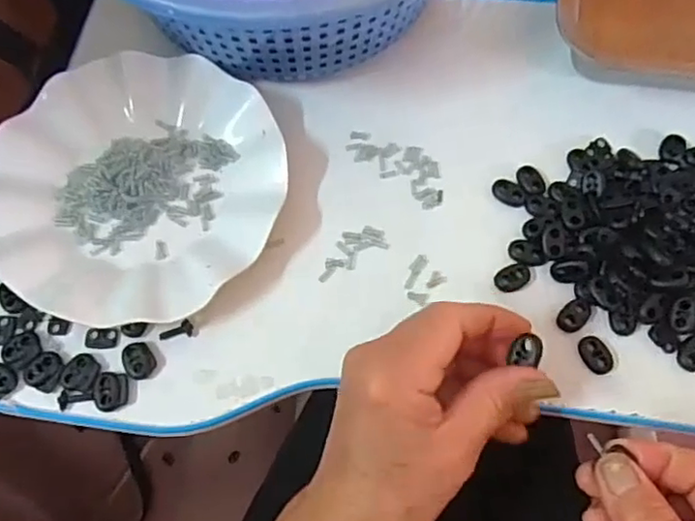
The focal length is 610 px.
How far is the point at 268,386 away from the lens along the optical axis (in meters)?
0.35

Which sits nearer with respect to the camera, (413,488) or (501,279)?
(413,488)

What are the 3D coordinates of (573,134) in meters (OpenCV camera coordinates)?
(0.148, -0.083, 0.402)

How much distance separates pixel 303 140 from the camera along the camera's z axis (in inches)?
15.97

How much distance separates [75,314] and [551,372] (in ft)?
0.88

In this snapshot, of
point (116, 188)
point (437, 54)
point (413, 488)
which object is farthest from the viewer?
point (437, 54)

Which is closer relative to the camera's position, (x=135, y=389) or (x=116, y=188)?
(x=135, y=389)

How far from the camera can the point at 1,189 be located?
375 millimetres

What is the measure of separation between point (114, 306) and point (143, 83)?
0.522 feet

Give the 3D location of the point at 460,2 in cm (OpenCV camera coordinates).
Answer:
(8.4, -19.2, 45.3)

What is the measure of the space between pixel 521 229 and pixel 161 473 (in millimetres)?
794

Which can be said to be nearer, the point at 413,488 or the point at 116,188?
the point at 413,488

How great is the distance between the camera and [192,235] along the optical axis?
37.7 cm

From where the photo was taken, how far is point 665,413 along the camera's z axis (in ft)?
1.12

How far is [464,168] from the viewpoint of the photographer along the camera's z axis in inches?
15.57

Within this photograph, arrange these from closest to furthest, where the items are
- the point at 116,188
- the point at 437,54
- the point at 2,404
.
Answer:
the point at 2,404 → the point at 116,188 → the point at 437,54

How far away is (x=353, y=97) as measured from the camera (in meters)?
0.42

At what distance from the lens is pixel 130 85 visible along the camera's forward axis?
1.349ft

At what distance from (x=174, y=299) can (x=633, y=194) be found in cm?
27.8

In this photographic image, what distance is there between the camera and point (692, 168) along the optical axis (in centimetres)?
38.5

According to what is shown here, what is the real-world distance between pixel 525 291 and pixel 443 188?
0.271 ft

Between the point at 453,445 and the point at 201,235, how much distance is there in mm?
197

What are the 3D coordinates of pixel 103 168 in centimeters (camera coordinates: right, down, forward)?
(-15.5, -5.9, 38.7)
